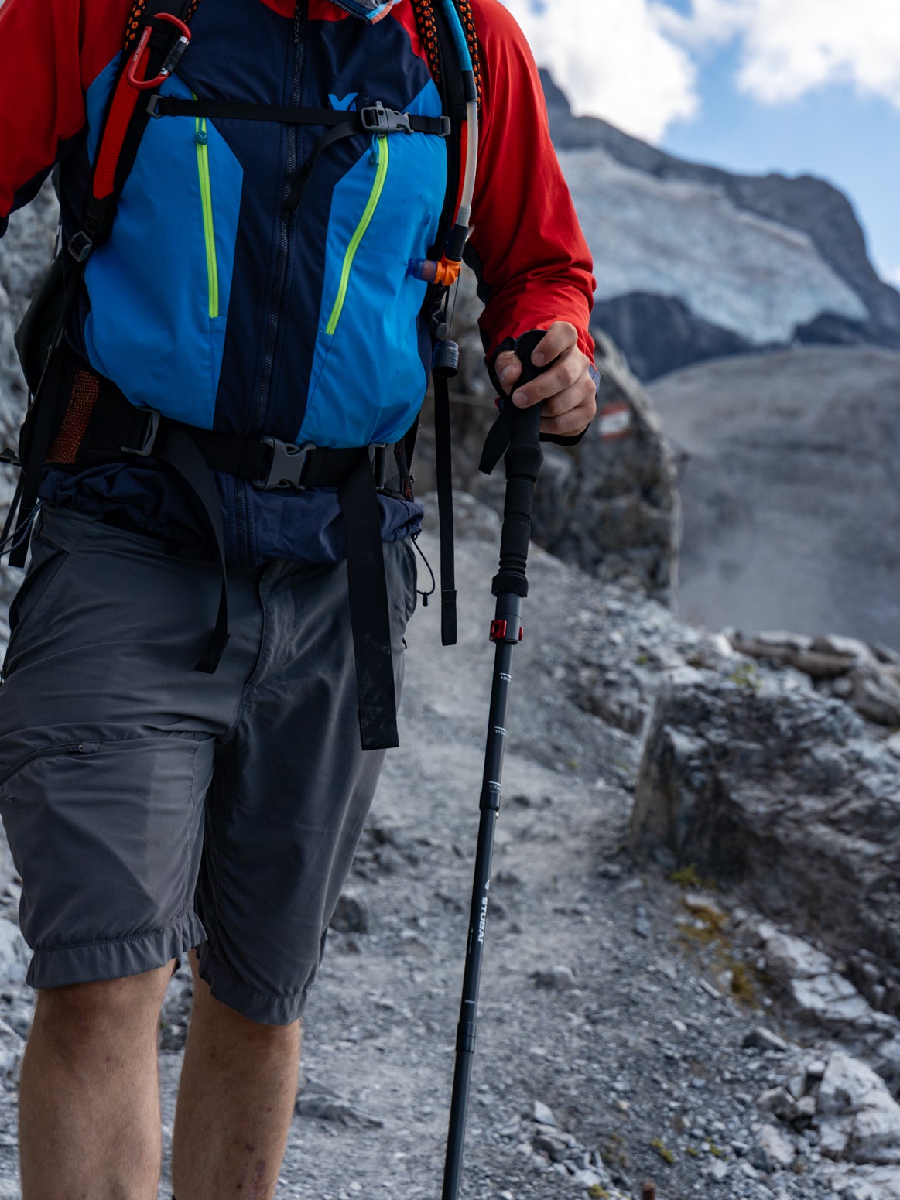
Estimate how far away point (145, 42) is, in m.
2.199
